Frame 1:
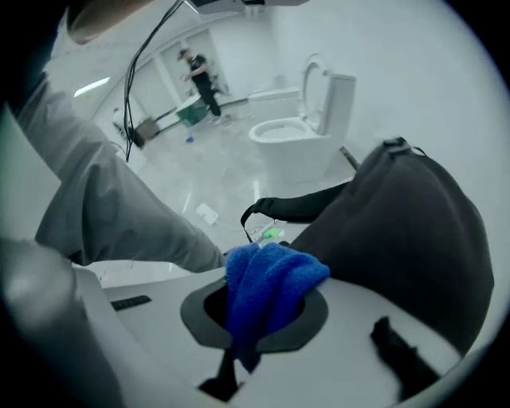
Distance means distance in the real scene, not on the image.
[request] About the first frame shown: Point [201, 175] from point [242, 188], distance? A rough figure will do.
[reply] 0.5 m
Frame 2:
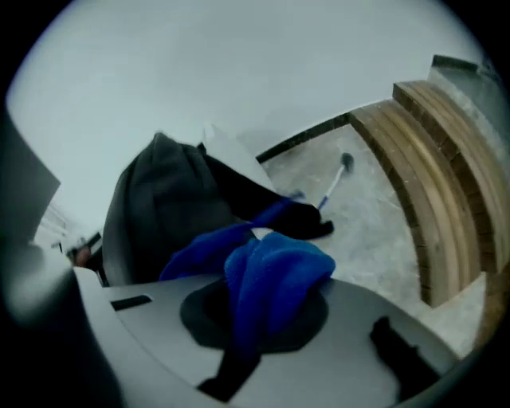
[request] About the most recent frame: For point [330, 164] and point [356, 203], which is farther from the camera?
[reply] Point [330, 164]
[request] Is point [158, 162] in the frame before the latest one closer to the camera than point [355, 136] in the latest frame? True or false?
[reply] False
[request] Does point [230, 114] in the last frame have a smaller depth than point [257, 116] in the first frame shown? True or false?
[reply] True
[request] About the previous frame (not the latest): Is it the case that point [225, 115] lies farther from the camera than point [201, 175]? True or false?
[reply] True
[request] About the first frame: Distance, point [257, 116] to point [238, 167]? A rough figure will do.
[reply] 0.7 m
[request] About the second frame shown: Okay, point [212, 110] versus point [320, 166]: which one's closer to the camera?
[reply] Point [212, 110]
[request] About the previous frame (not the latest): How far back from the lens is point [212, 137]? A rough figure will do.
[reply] 1.6 m
